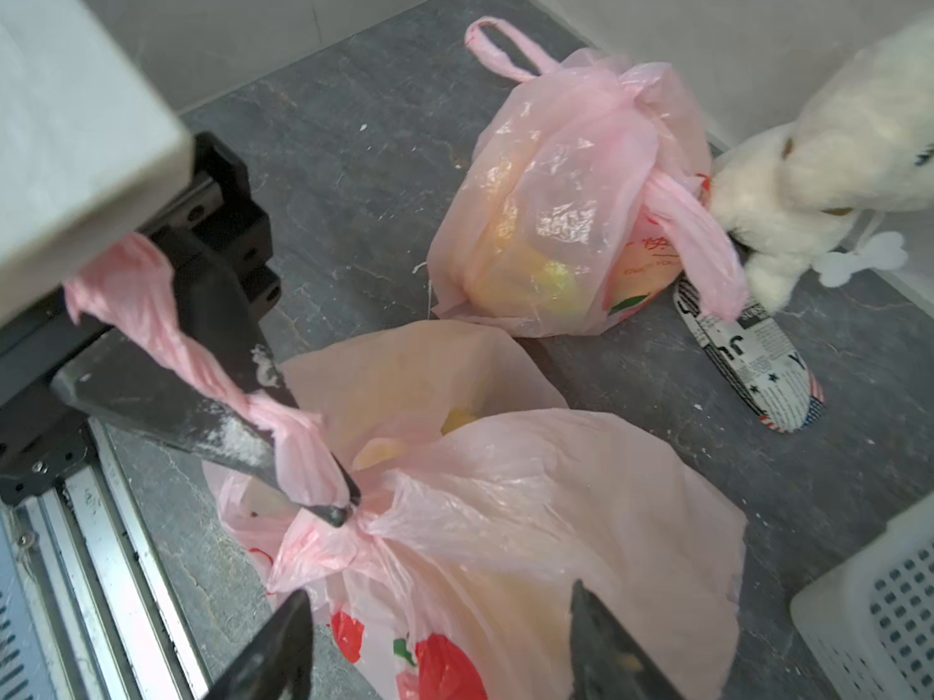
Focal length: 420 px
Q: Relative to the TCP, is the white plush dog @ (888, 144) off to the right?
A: Yes
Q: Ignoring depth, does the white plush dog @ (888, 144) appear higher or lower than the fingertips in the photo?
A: Higher
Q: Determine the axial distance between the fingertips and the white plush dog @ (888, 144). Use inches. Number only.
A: 9.1
